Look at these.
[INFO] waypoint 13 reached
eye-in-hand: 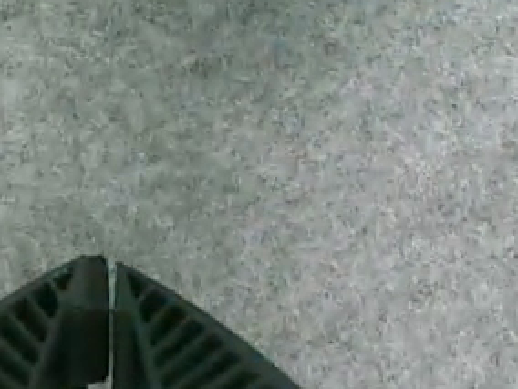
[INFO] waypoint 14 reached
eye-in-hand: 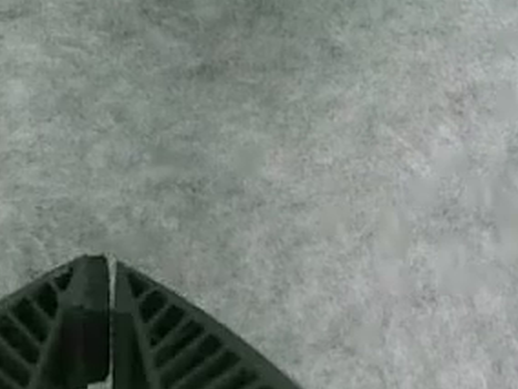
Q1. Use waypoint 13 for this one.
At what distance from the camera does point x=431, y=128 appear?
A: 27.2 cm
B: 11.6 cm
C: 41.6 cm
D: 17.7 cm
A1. A

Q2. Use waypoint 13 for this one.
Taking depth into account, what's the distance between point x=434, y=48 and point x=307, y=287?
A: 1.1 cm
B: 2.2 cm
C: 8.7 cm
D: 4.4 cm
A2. C

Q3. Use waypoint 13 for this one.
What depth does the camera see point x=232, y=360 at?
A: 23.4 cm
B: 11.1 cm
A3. B

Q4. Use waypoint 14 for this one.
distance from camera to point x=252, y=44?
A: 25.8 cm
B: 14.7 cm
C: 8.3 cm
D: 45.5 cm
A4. A

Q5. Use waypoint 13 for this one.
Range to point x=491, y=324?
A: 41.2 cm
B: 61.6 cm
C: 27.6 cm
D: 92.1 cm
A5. C

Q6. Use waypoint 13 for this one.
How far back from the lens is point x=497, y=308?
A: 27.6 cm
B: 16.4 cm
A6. A

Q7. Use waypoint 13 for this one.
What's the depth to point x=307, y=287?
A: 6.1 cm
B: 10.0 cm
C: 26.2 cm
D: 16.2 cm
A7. C

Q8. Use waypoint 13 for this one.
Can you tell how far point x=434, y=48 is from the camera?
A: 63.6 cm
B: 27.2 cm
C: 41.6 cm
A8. B

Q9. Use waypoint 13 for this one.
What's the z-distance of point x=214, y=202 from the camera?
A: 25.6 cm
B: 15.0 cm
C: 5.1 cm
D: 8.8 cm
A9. A

